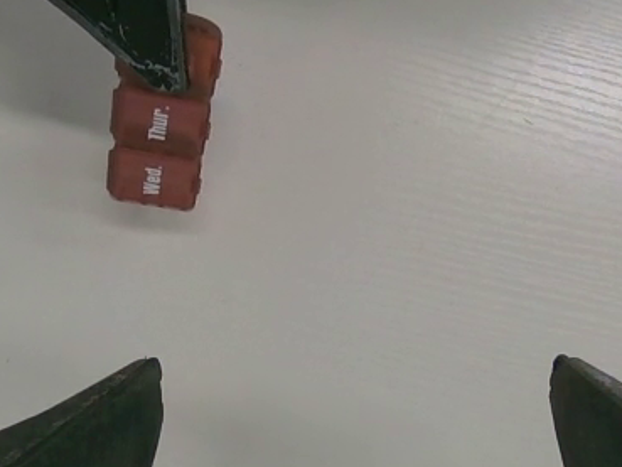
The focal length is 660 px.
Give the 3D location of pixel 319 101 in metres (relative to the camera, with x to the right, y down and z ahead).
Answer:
(0.005, -0.066, 0.344)

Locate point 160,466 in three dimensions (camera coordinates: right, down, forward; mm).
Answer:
(-82, 127, 356)

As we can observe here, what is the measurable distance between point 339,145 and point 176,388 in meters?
0.156

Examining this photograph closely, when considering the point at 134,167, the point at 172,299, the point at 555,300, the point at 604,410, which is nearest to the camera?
the point at 604,410

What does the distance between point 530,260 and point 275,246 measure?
131mm

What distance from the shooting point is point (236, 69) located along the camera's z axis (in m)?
0.350

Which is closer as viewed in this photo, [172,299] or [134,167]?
[134,167]

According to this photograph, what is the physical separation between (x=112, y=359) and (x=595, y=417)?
0.972 ft

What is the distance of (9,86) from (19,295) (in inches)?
4.37

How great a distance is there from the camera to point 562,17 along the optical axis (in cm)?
32.7

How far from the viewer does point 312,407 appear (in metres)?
0.344

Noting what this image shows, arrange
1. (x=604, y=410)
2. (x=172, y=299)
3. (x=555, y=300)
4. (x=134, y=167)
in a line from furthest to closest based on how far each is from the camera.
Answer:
(x=172, y=299), (x=555, y=300), (x=134, y=167), (x=604, y=410)

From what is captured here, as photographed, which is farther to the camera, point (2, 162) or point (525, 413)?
point (2, 162)

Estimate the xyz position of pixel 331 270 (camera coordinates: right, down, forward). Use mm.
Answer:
(11, 20, 343)

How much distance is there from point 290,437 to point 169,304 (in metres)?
0.096

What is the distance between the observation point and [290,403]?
34.6 cm

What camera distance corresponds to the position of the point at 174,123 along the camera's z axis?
28.6 centimetres

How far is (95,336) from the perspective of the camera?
1.186 feet

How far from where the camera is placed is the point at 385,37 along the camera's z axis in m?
0.339

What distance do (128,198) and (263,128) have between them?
0.081 meters

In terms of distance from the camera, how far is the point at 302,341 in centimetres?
34.5

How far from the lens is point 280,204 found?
0.347 m

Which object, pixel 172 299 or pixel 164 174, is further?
pixel 172 299
